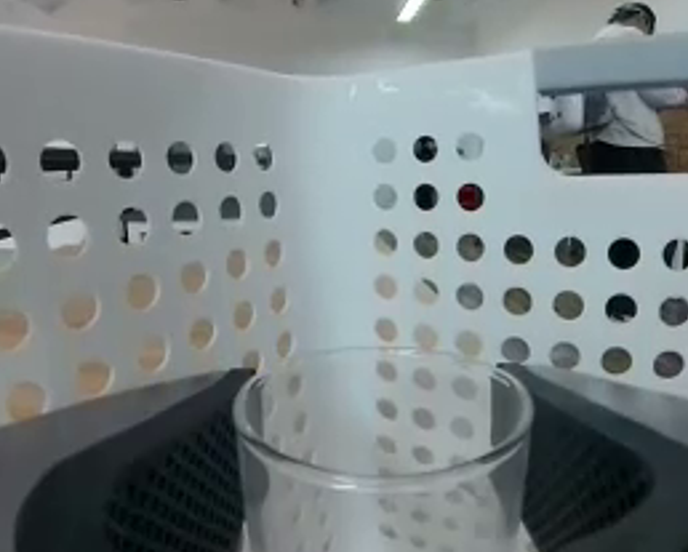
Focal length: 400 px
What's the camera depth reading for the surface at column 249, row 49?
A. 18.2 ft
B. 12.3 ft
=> A. 18.2 ft
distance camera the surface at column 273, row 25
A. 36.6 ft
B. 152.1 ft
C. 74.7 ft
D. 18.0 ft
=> D. 18.0 ft
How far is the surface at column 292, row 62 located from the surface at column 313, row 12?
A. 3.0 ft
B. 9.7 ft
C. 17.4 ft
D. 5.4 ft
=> A. 3.0 ft
